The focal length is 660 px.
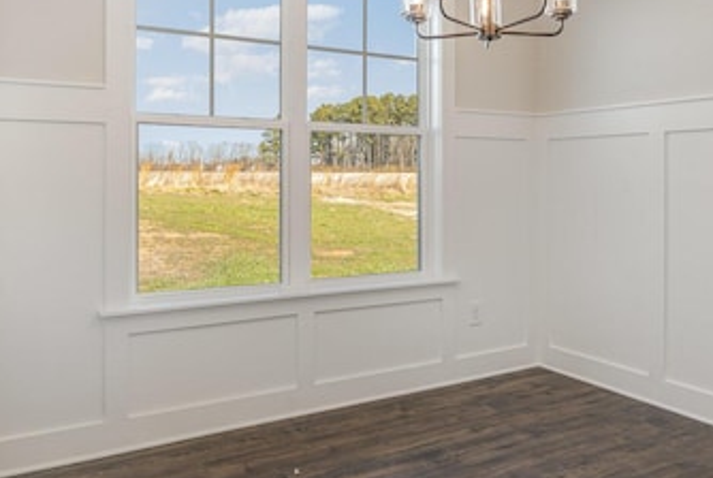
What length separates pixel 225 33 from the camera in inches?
130

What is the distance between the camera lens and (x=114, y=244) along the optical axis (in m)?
3.04

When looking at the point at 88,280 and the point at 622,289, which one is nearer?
the point at 88,280

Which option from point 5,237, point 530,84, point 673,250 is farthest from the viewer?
point 530,84

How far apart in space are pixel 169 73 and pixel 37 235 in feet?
3.13

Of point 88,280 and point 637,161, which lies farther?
point 637,161

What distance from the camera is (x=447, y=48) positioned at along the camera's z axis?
3833mm

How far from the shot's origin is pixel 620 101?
3683mm

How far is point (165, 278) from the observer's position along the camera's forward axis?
3270 mm

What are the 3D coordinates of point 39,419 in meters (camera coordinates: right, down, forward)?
(-1.33, 0.75, 2.95)

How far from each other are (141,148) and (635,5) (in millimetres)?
2755

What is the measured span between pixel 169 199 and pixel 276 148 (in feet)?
2.00

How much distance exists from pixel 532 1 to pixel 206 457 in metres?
3.28

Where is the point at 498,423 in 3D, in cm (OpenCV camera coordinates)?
(72, 92, 338)

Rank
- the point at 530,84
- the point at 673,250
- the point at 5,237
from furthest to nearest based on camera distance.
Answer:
the point at 530,84 > the point at 673,250 > the point at 5,237

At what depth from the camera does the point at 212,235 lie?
11.1 feet

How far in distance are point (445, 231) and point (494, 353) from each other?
860mm

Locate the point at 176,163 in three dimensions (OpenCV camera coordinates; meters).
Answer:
(-0.87, -0.38, 3.25)

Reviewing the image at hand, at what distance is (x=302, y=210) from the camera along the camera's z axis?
11.5 feet

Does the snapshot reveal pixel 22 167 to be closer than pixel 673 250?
Yes

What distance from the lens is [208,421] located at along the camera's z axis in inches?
130

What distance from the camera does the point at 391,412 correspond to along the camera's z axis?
3.55 meters

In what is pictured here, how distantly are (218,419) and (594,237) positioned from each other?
7.67 feet
